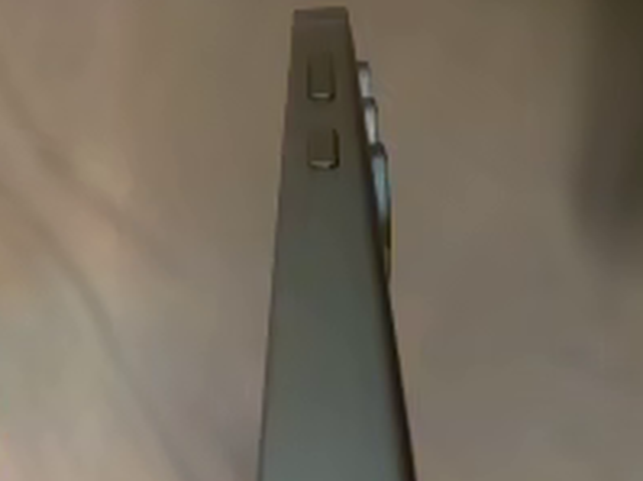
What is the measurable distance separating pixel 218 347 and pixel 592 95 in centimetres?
17.4

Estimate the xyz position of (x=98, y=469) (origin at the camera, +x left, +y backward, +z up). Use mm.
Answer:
(96, -445, -99)

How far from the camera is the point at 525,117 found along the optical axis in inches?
8.31

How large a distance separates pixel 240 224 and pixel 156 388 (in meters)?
0.095

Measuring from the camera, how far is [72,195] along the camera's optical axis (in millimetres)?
440

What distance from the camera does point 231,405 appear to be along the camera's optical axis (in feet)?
1.094

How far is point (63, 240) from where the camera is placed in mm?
454

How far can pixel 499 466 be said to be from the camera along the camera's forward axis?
0.226 meters

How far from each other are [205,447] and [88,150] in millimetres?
135

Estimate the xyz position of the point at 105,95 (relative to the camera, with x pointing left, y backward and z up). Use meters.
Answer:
(0.082, -0.398, 0.054)

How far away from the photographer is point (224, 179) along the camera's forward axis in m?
0.321

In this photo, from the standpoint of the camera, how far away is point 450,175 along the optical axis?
23.2 cm

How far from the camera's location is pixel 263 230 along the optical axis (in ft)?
0.998

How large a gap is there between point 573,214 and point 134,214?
0.216 meters

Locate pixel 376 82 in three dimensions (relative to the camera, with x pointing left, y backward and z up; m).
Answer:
(-0.013, -0.252, 0.037)

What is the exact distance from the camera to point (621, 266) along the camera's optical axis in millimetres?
193
